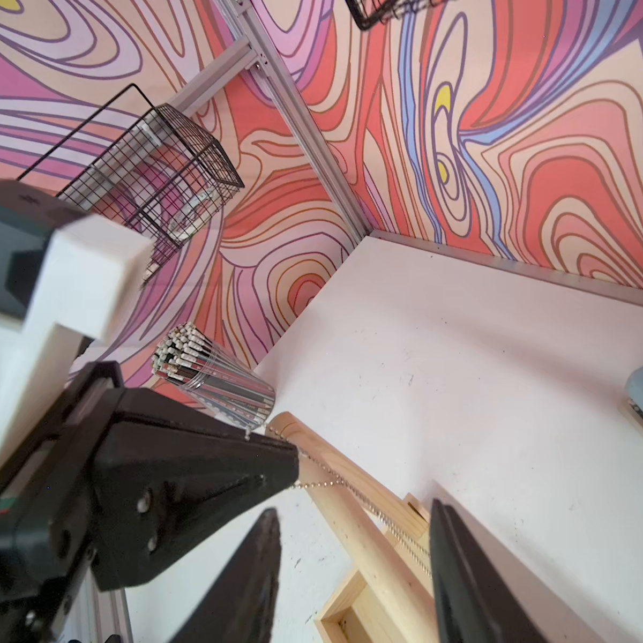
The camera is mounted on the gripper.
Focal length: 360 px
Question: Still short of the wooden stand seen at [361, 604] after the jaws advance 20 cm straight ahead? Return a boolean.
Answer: false

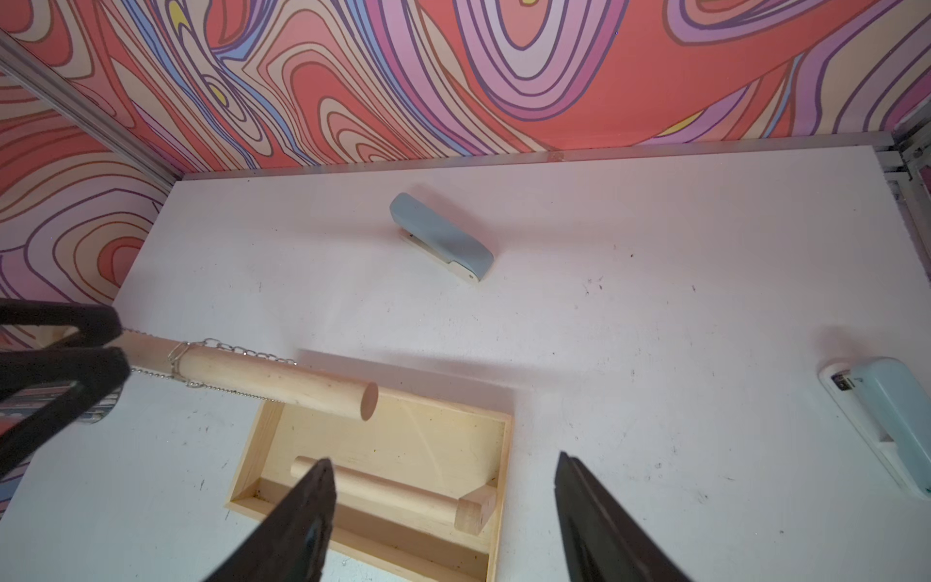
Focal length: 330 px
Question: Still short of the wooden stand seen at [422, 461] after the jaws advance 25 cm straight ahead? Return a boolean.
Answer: false

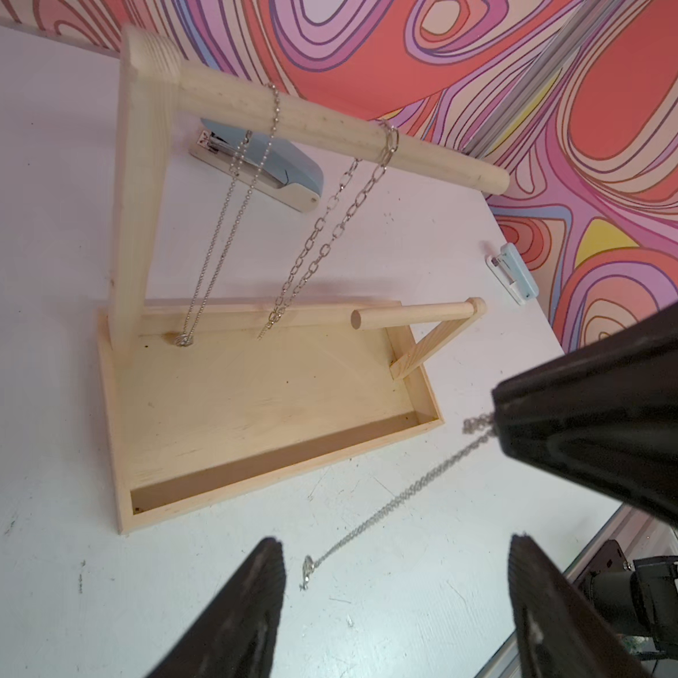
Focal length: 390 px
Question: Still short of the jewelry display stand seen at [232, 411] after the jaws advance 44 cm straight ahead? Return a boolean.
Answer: false

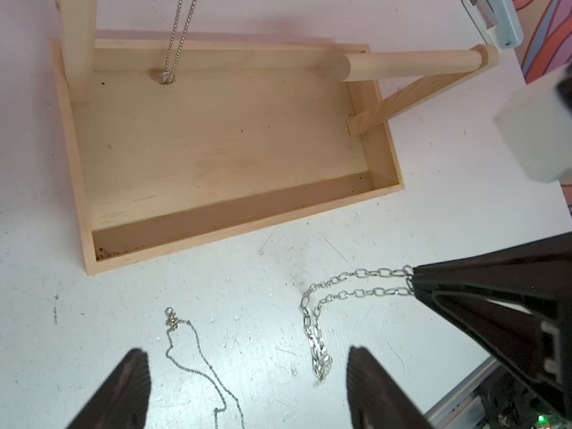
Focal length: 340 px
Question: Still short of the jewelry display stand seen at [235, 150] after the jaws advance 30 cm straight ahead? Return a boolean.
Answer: false

